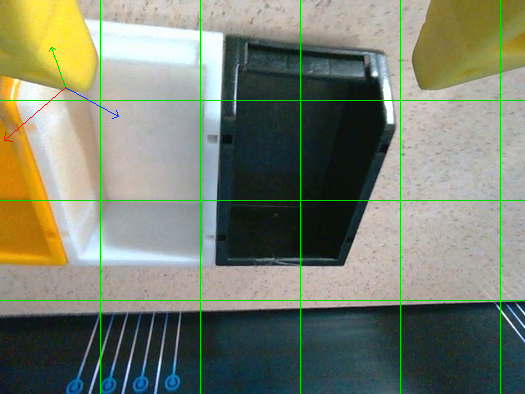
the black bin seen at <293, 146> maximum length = 17.8cm.
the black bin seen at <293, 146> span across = 11.8cm.
